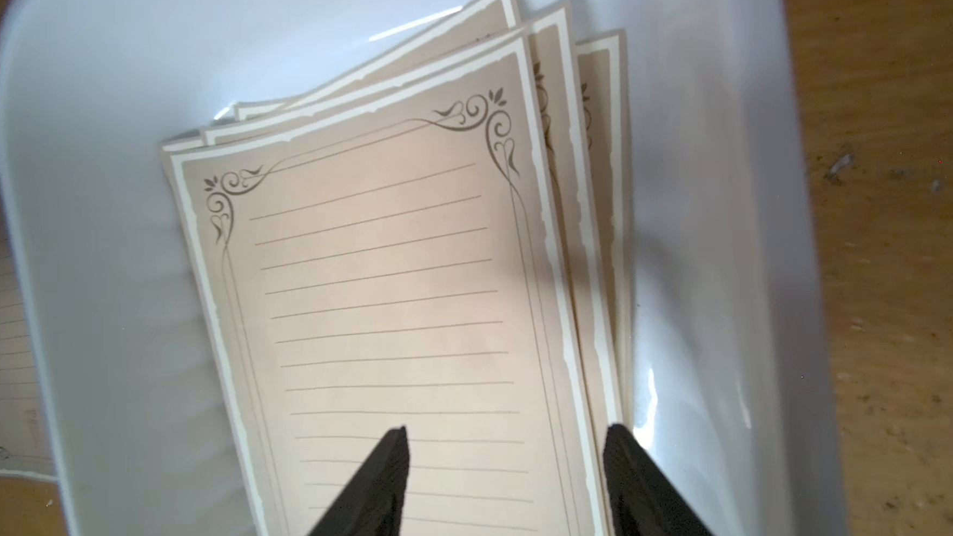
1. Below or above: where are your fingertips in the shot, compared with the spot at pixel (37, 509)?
above
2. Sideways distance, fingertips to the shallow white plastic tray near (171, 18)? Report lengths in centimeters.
12.4 left
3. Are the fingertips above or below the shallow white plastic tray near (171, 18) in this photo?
below
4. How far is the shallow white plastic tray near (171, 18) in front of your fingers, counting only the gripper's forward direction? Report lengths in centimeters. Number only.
9.3
